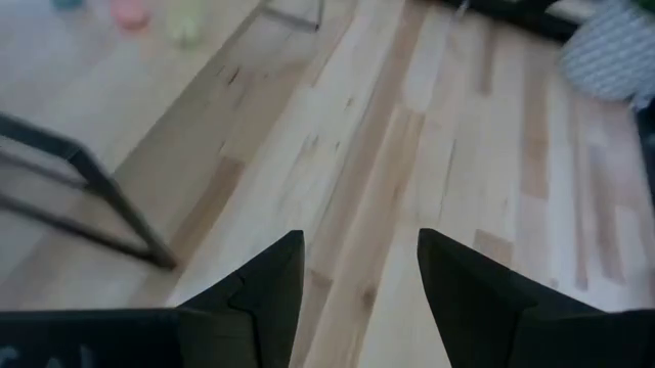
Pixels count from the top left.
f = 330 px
Estimate how far from the lens the spot at pixel 571,123 is. Answer in a sentence.
Answer: The depth of the spot at pixel 571,123 is 19.7 inches.
Where along the depth axis is the spot at pixel 25,307, counting from the camera? Answer in a sentence.
Answer: The distance from the camera to the spot at pixel 25,307 is 10.7 inches.
I want to know how far the spot at pixel 615,197 is from the spot at pixel 640,55. Answer in a sentence.
Answer: The Euclidean distance from the spot at pixel 615,197 to the spot at pixel 640,55 measures 8.2 inches.
Quick one: depth of the spot at pixel 406,99? Answer in a sentence.
Answer: The camera sees the spot at pixel 406,99 at a depth of 18.4 inches.
What depth would a depth sensor at the camera report for the spot at pixel 510,224? Answer in a sentence.
Answer: The distance between the lens and the spot at pixel 510,224 is 15.3 inches.
Please estimate how far the spot at pixel 25,307 lies from the spot at pixel 406,99. Answer in a sentence.
Answer: As the crow flies, the spot at pixel 25,307 to the spot at pixel 406,99 is 18.3 inches.
Say the depth of the spot at pixel 444,139. Answer in a sentence.
Answer: Seen from the camera, the spot at pixel 444,139 lies at a depth of 17.3 inches.
Give me the depth of the spot at pixel 640,55. Answer in a sentence.
Answer: The range from the camera to the spot at pixel 640,55 is 18.2 inches.
